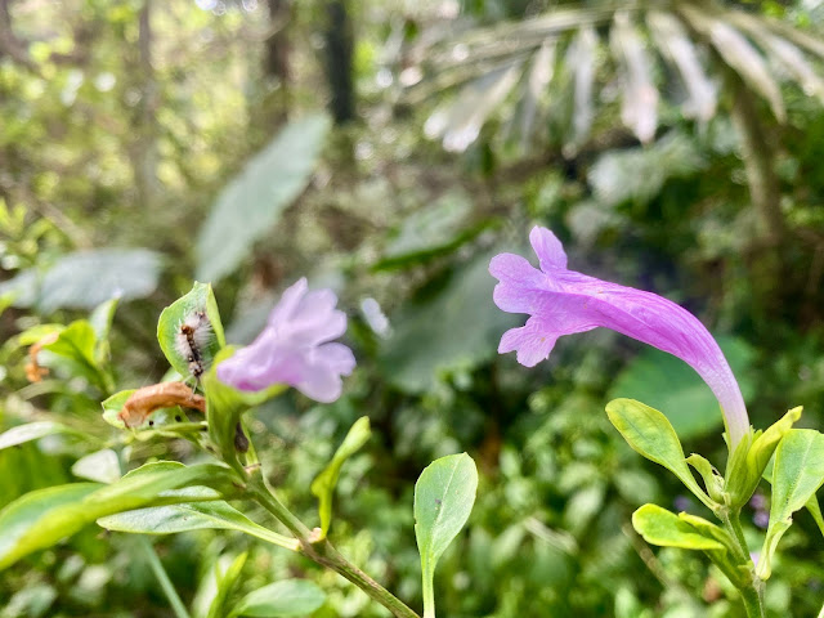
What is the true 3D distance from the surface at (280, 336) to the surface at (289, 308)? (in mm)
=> 3
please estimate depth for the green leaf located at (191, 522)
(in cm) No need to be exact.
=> 11
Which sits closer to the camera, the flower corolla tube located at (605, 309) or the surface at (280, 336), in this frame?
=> surface at (280, 336)
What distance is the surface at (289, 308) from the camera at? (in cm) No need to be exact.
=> 10
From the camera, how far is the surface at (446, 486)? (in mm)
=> 116
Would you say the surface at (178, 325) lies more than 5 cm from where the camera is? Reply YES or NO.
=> YES.
